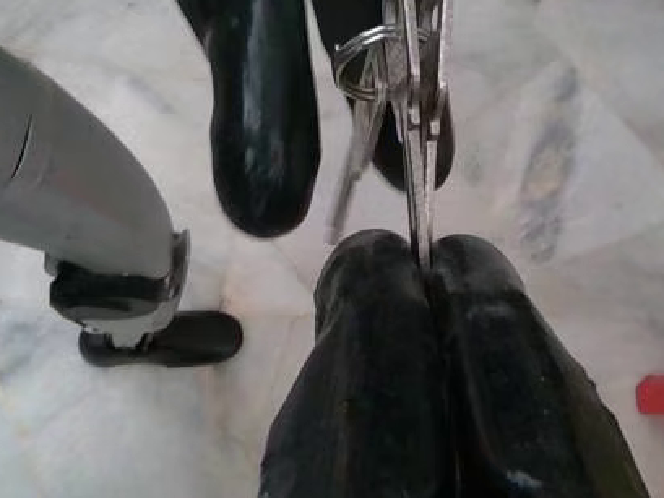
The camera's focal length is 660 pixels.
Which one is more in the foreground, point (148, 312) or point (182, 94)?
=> point (148, 312)
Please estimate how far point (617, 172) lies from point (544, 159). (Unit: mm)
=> 127 mm
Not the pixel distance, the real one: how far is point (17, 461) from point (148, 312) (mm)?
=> 391 mm
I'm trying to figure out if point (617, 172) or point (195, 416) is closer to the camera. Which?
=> point (195, 416)
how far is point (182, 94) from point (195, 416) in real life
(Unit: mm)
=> 458 mm
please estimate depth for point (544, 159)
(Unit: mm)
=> 1000 mm
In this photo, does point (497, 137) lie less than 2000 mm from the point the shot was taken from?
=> yes
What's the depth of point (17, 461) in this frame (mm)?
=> 794 mm
